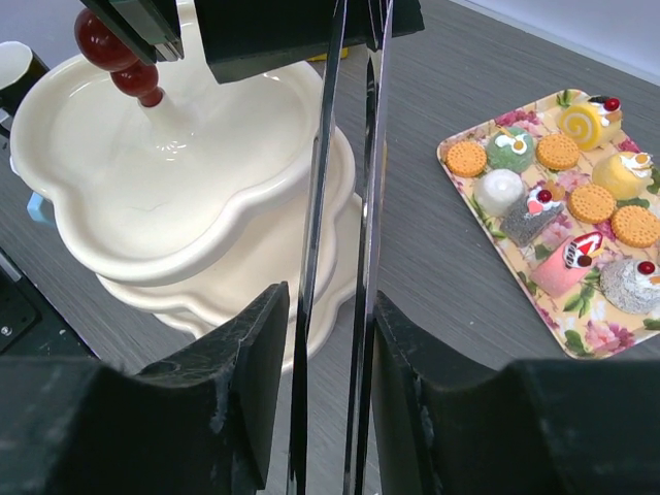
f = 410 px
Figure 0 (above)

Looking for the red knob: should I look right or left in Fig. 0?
Left
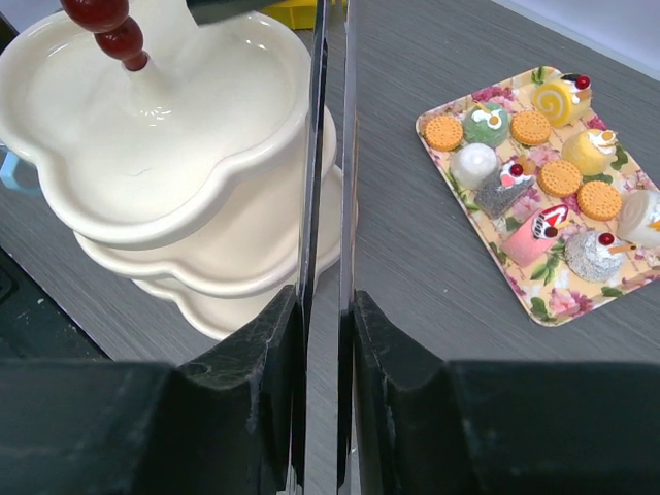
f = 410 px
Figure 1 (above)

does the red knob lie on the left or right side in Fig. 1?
Left
